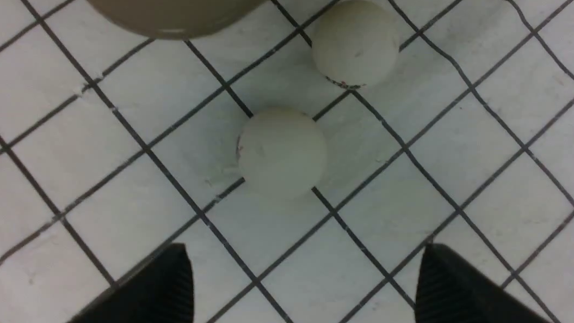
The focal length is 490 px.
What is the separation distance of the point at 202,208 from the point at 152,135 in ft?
0.139

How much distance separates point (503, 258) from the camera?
0.779ft

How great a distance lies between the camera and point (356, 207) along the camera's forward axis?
0.236 m

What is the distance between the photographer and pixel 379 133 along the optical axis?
243 millimetres

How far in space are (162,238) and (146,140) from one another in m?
0.047

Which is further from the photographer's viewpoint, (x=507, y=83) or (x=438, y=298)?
(x=507, y=83)

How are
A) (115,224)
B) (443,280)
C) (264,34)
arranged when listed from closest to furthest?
(443,280) → (115,224) → (264,34)

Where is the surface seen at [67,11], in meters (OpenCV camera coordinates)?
(-0.108, -0.074, 0.244)

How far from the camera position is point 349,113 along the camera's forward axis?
0.799 feet

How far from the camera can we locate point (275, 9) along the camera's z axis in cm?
25.0

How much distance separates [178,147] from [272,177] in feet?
0.180

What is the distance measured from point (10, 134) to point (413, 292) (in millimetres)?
202

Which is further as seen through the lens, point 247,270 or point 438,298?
point 247,270

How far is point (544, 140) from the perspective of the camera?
0.817 feet

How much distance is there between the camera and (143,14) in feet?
0.496

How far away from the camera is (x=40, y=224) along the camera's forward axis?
226 mm

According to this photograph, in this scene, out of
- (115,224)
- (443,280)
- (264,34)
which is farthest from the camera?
(264,34)

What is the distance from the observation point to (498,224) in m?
0.240

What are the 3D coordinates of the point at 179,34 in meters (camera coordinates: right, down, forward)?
(-0.033, -0.039, 0.152)

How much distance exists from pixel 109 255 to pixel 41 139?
63 millimetres

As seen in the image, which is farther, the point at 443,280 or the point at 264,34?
the point at 264,34

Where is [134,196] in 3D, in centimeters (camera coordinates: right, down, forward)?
(-7.1, 1.6, 23.0)

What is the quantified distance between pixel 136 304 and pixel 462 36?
0.733ft
